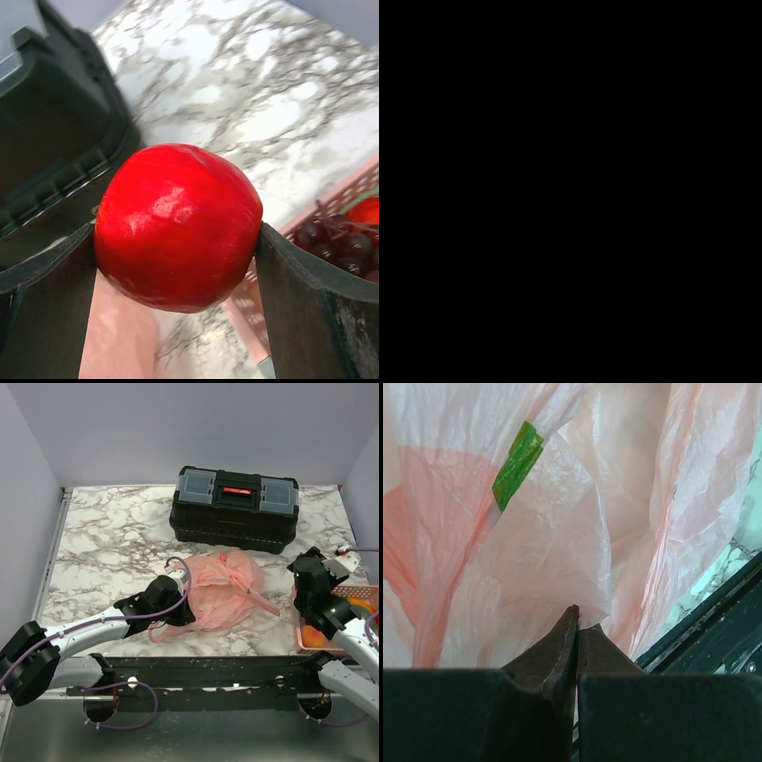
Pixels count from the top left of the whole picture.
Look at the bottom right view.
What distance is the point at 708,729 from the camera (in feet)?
0.094

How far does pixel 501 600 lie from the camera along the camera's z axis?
6.93 inches

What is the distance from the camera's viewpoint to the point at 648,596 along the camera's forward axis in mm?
191

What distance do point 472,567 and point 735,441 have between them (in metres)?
0.199

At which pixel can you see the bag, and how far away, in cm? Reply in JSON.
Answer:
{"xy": [534, 529], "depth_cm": 18.1}

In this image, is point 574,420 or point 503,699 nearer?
point 503,699

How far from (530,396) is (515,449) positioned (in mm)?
30

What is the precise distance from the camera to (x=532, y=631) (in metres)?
0.174

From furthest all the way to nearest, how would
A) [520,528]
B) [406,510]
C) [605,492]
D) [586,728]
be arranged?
[605,492] → [520,528] → [406,510] → [586,728]

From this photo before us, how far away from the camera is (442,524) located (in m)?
0.166

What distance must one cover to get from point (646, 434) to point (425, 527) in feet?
0.494

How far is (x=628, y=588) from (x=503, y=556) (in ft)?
0.241

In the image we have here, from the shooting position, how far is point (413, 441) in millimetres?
158

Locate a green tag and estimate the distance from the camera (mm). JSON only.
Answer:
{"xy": [518, 463], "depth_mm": 182}

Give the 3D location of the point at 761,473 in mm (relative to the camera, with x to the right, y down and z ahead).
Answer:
(170, -89, 284)

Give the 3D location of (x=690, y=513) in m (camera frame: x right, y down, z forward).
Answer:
(0.080, -0.040, 0.217)

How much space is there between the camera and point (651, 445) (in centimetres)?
22.0

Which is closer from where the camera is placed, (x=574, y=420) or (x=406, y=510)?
(x=406, y=510)

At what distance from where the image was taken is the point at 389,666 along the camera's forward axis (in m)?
0.166
